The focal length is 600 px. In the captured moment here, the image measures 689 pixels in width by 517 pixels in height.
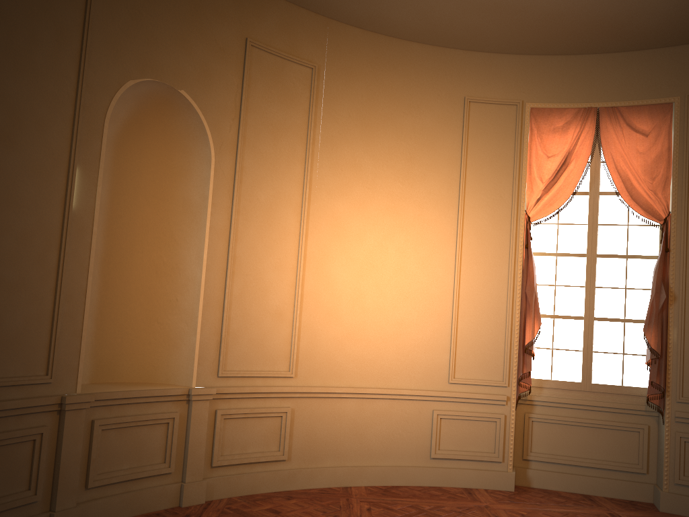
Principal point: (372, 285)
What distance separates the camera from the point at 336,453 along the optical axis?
17.7ft

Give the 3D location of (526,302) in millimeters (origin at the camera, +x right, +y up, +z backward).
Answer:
(1478, -158, -5712)

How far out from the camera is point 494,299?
5.79 metres

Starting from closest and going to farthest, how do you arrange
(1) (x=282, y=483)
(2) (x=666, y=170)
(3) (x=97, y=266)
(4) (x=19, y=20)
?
1. (4) (x=19, y=20)
2. (3) (x=97, y=266)
3. (1) (x=282, y=483)
4. (2) (x=666, y=170)

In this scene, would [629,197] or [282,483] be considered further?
[629,197]

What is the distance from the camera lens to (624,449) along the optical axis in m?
5.65

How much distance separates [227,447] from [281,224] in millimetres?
1922

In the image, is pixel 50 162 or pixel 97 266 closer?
pixel 50 162

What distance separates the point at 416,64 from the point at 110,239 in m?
3.30

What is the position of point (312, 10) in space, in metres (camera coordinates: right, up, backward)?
(-0.54, 2.49, -5.40)

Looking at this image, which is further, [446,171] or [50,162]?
[446,171]

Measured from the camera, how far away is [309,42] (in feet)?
17.7

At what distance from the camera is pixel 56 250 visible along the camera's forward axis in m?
3.69

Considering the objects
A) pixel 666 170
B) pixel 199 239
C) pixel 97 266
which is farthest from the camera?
pixel 666 170

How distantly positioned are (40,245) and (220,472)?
226 cm

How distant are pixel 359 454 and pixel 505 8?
13.6 feet

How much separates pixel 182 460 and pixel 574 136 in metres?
4.60

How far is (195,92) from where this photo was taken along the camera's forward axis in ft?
15.2

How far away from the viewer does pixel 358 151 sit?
5605 millimetres

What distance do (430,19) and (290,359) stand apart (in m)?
3.31

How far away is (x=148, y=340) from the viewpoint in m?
4.73

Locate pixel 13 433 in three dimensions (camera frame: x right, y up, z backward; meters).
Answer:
(-2.06, -0.85, -3.43)

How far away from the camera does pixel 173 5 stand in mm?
4472
